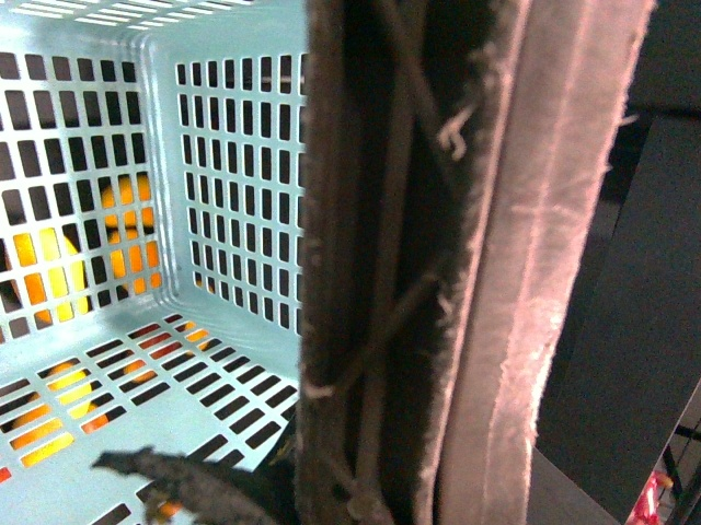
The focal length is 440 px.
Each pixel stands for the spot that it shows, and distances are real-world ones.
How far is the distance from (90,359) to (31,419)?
5.0 centimetres

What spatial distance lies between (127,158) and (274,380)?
0.623 ft

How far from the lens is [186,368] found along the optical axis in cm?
30.0

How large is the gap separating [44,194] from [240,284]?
13.9 centimetres

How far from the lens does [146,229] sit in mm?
344

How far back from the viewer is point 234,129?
28.7 cm

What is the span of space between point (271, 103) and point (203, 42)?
5.7 cm

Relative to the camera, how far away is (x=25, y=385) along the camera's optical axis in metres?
0.278

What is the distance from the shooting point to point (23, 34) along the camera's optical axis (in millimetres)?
248

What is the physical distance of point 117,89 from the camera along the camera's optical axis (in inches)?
11.50

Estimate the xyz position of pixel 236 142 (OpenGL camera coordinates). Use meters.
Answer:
(-0.076, 0.084, -0.291)

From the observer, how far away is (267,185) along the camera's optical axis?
28.8 cm

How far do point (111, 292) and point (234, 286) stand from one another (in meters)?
0.095

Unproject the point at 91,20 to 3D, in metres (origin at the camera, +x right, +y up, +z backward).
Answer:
(-0.149, 0.143, -0.249)

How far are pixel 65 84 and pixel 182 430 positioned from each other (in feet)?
0.733

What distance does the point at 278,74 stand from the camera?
10.11 inches

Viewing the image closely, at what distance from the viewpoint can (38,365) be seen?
29.3 centimetres

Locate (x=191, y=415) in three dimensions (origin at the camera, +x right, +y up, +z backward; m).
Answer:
(-0.097, -0.089, -0.265)

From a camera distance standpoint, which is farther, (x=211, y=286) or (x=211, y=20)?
(x=211, y=286)
